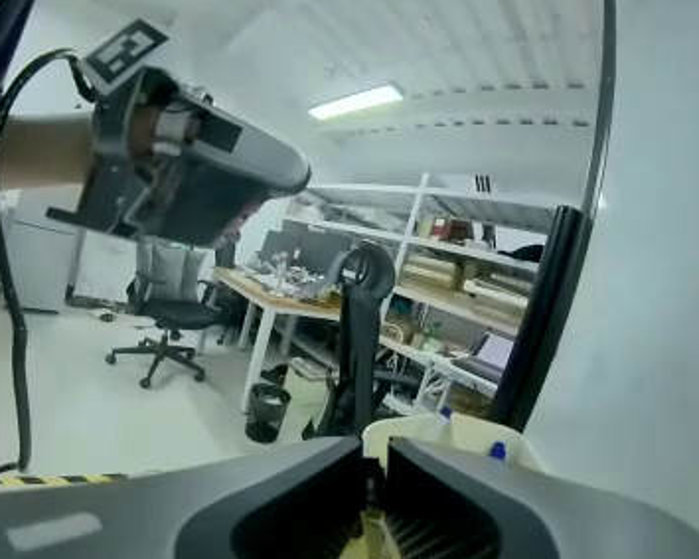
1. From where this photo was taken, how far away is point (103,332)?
~1.87 m
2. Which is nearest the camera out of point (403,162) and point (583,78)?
Point (583,78)
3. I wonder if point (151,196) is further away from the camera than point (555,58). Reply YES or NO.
NO
